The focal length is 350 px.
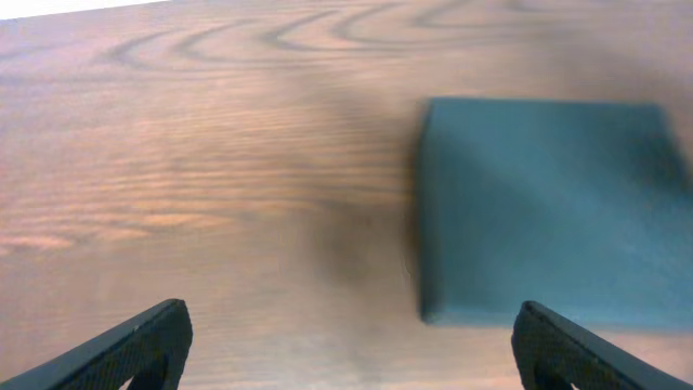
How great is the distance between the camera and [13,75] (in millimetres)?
425

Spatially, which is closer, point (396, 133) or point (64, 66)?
point (396, 133)

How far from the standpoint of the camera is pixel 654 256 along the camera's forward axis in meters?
0.235

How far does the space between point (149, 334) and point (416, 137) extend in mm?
338

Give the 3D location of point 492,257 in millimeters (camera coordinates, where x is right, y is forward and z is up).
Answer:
(99, 242, -43)

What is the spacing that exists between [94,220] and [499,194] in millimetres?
376

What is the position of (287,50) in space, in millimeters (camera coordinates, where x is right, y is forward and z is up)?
(-76, 435, 180)

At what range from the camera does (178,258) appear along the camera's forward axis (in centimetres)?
33.1

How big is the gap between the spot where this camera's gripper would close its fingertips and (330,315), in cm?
22.6

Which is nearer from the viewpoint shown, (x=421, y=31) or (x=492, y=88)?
(x=492, y=88)

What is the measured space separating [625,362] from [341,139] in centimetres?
33.7

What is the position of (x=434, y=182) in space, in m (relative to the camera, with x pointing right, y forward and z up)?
(0.065, 0.267, 0.010)

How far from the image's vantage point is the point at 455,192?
263 mm

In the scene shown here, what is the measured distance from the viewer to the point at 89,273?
32.6 cm

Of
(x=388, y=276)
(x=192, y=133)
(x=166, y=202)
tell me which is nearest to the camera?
(x=388, y=276)

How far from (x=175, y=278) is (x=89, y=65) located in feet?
1.005

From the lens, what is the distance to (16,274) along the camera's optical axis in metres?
0.326

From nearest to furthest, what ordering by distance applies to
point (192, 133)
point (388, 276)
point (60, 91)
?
point (388, 276)
point (192, 133)
point (60, 91)

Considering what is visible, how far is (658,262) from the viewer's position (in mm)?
233

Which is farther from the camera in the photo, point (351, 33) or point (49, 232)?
point (351, 33)

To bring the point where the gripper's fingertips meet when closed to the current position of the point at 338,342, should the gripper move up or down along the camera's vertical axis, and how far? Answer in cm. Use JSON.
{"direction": "down", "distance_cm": 9.2}

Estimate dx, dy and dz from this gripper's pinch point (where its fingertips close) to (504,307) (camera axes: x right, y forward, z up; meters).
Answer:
(0.102, 0.133, -0.039)

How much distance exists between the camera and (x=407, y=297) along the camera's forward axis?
1.030ft

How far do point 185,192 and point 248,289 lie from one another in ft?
0.405

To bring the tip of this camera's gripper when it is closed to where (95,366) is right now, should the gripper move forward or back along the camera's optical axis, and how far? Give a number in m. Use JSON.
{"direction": "back", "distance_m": 0.032}

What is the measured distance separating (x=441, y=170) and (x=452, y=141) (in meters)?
0.029

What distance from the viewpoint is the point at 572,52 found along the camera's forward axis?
1.405ft
